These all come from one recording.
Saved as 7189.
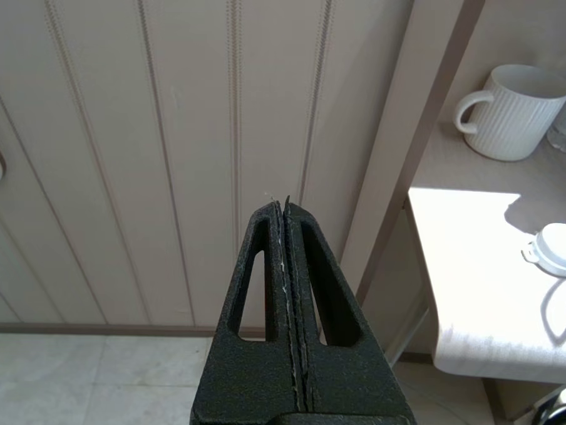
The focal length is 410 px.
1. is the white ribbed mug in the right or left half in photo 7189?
Right.
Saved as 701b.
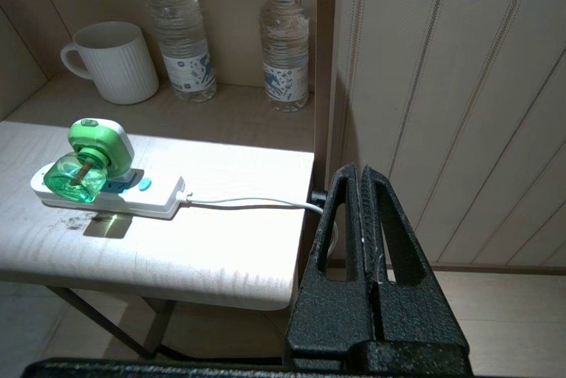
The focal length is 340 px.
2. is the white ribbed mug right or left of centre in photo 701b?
Left.
